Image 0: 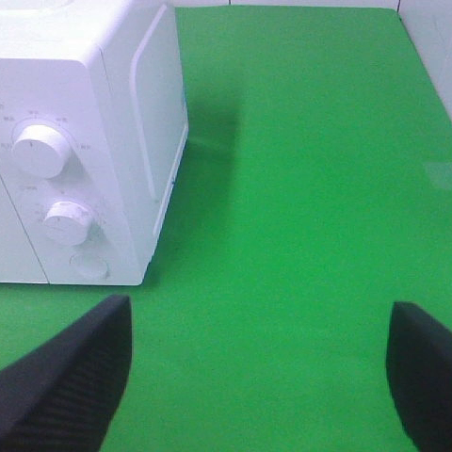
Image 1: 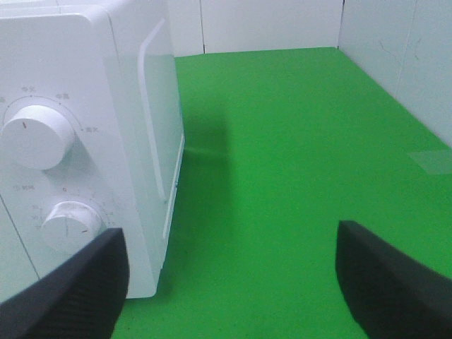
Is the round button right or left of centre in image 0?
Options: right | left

left

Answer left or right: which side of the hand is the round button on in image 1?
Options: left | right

left

